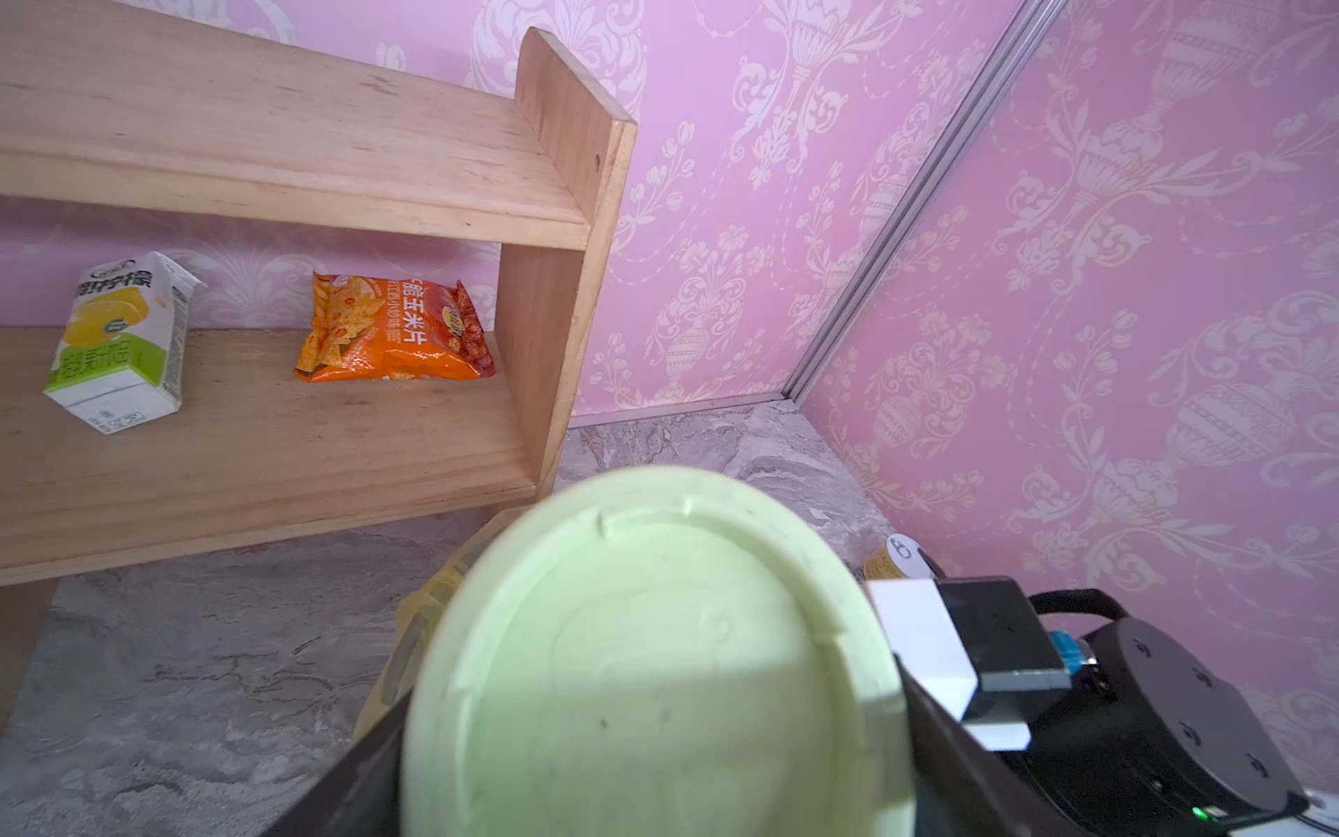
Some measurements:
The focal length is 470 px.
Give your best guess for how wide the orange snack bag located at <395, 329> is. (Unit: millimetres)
88 millimetres.

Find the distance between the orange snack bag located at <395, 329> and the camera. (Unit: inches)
16 inches.

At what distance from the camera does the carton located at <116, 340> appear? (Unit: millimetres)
302 millimetres.

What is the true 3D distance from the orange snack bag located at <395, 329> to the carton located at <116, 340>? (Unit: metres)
0.16 metres.

